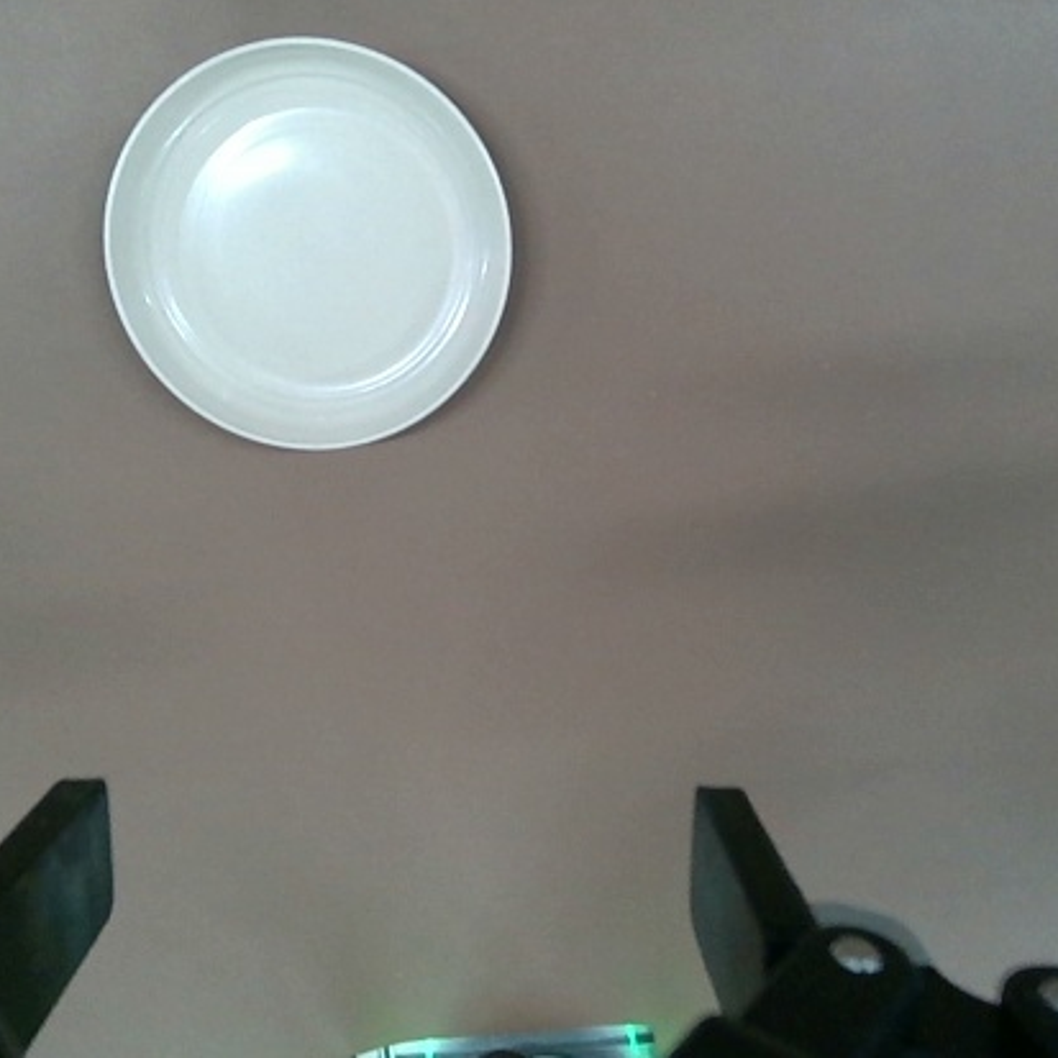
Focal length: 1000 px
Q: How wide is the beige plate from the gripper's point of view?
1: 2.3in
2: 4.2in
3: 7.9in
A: 3
